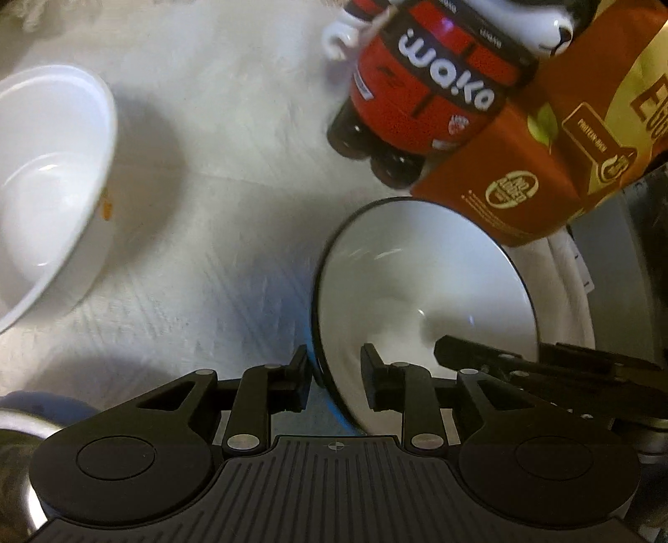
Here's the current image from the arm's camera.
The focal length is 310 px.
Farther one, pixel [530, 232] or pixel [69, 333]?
Pixel [530, 232].
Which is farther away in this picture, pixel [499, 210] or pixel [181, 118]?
Pixel [499, 210].
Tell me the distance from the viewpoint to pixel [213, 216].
Roughly 18.4 centimeters.
